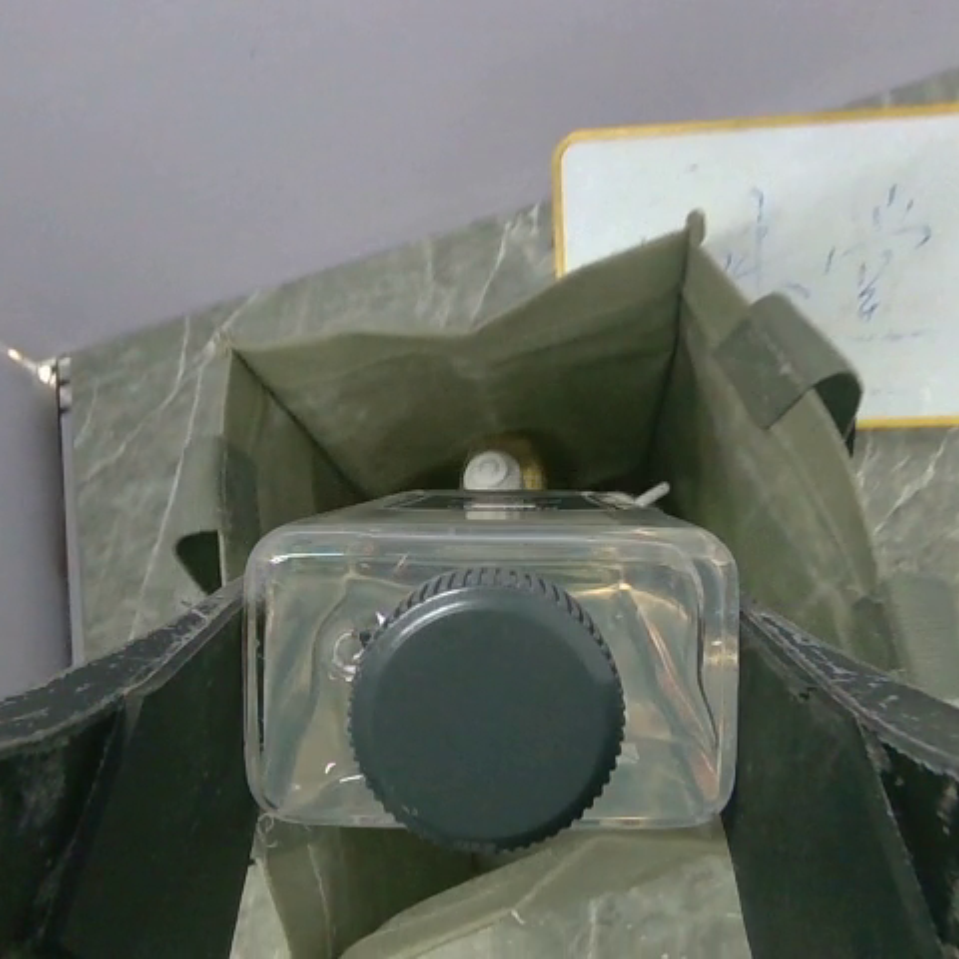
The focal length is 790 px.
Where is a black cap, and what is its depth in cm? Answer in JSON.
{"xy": [488, 694], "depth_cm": 9.4}
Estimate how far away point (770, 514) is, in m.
0.33
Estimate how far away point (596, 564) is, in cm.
11.0
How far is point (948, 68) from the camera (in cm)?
69.7
